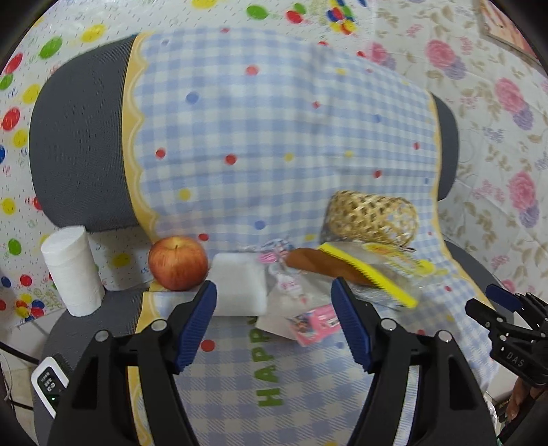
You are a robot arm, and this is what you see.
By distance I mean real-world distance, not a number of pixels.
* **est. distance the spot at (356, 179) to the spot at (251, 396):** 13.0 inches
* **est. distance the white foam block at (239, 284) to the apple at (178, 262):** 3.3 inches
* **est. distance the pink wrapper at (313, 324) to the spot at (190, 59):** 13.1 inches
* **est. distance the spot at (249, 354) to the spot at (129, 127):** 11.2 inches
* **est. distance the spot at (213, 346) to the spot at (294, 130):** 10.6 inches
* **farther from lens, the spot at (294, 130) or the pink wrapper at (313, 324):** the spot at (294, 130)
